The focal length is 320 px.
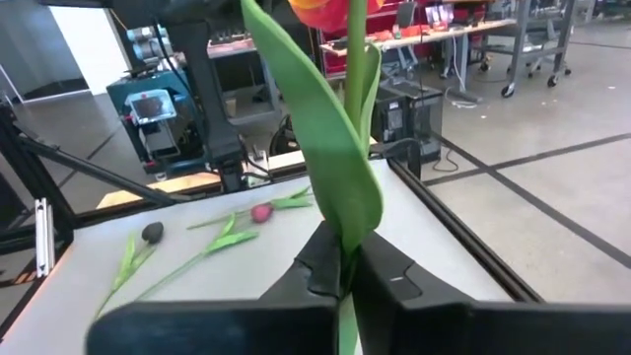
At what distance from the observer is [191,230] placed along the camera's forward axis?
2.072ft

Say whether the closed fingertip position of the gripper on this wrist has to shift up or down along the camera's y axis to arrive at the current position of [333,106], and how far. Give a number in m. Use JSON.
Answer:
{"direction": "up", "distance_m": 0.036}

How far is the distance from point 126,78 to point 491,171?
2723mm

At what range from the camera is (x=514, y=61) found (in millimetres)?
3248

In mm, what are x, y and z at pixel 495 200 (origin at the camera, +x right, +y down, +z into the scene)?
(1062, 130, 1885)

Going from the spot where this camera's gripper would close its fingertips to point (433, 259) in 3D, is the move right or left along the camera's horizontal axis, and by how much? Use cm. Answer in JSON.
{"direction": "right", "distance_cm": 16.5}

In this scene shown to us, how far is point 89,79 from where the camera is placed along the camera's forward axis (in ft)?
14.168

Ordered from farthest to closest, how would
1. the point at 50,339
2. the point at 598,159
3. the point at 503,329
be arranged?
1. the point at 598,159
2. the point at 50,339
3. the point at 503,329

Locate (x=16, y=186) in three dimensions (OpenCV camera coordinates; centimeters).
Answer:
(-247.1, 6.6, 258.9)

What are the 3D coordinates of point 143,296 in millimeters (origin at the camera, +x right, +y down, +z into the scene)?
(-275, 186, 501)

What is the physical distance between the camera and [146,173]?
2.720 meters

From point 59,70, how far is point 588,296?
5.782 m

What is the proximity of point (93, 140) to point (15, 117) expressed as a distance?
3.601 meters

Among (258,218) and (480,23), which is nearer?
(258,218)

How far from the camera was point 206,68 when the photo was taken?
0.563 m

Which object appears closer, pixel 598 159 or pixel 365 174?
pixel 365 174

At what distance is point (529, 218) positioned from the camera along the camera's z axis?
5.611ft

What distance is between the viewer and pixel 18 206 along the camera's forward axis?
2525 mm

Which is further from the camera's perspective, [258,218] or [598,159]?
[598,159]

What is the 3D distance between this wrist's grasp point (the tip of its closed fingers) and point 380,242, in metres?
0.022

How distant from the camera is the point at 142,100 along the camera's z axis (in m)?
2.346

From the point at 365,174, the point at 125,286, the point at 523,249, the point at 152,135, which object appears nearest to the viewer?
the point at 365,174

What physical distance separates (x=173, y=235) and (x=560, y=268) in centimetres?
160.4

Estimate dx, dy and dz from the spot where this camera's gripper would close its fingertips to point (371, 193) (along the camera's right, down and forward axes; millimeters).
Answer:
(4, -15, -26)

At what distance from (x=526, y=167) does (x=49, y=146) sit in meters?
2.475

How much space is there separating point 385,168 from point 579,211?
5.241 ft

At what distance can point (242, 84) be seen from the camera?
348.0 cm
